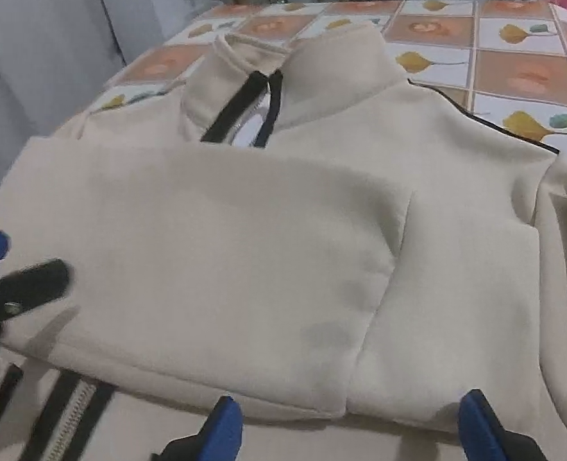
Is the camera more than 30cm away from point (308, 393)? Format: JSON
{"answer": false}

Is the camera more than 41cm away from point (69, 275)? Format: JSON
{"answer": false}

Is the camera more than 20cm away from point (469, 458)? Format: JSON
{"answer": false}

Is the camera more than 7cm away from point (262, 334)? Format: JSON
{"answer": true}

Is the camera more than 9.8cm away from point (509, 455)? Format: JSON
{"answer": false}

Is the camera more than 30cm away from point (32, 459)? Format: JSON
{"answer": false}

